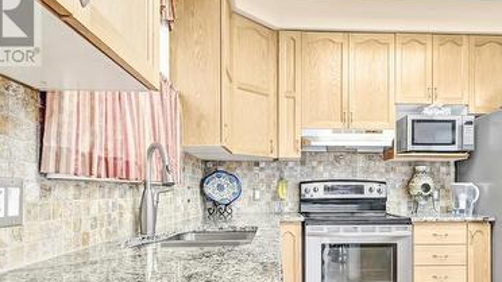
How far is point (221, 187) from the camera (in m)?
3.453
